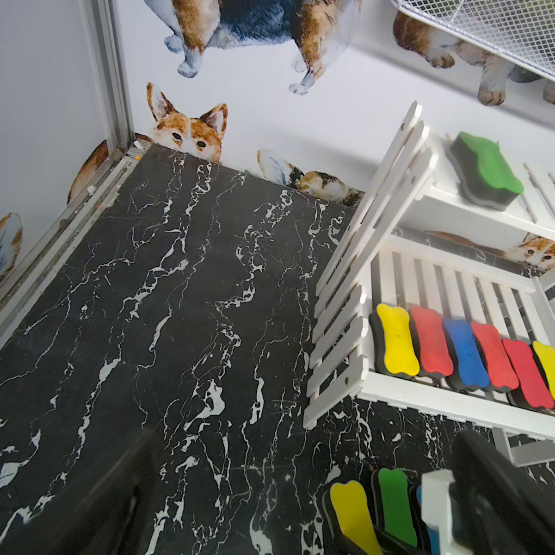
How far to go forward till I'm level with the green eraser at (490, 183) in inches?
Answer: 6.6 inches
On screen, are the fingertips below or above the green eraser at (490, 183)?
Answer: below
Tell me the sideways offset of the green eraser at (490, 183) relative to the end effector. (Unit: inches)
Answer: 5.3 inches to the right
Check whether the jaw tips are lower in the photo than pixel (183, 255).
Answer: yes
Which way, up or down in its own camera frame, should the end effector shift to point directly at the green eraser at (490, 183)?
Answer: up
